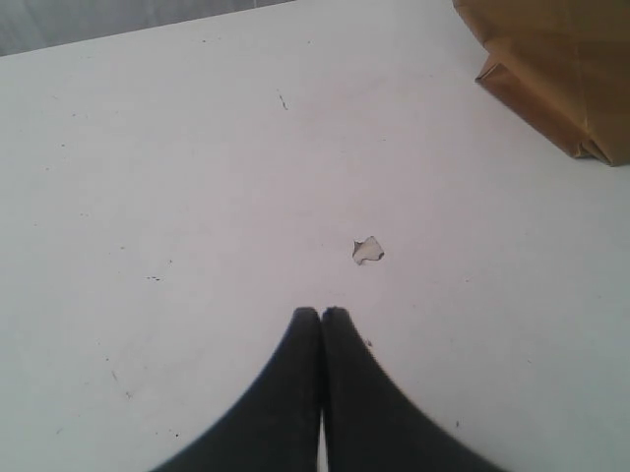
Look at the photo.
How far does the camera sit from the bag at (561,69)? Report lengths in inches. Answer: 14.0 inches, roughly.
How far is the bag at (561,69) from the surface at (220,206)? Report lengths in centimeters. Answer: It comes to 27.3 centimeters.
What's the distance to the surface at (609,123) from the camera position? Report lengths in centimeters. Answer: That's 36.3 centimeters.
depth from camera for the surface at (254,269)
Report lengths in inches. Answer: Depth: 12.8 inches.
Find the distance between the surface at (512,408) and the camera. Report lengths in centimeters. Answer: Around 24.0 centimeters.
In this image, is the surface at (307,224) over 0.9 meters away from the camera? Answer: No
